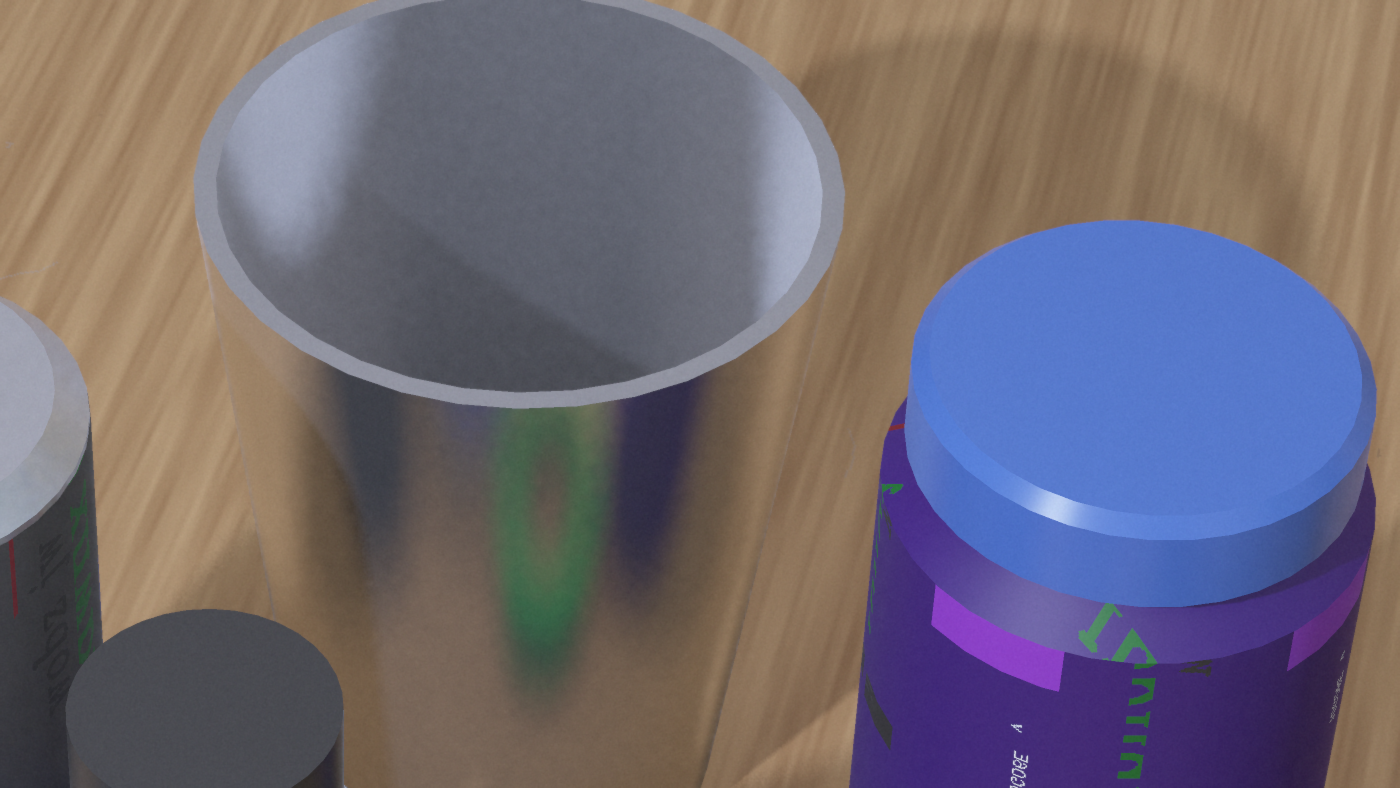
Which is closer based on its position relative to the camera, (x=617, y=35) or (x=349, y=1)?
(x=617, y=35)

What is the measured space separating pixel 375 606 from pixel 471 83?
0.260ft

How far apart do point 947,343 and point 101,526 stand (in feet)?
0.708

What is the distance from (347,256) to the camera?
0.707 metres

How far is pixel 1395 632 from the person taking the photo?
76.2 cm

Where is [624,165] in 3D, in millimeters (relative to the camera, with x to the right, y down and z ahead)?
(-11, -33, 706)

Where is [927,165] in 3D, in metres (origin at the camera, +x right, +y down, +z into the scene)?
(0.038, -0.039, 0.838)

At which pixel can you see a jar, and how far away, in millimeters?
(1118, 522), 571 millimeters

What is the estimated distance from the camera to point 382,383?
24.97 inches

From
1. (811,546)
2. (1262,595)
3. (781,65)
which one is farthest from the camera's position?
(781,65)

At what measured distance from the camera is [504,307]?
28.52 inches

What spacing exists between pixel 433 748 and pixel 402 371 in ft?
0.208

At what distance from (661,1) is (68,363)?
0.926 ft

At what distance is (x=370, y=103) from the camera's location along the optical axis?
2.283 feet

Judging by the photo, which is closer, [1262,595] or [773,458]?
[1262,595]

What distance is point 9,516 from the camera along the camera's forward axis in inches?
22.91

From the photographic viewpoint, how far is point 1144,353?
0.591 metres

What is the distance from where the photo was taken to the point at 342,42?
687mm
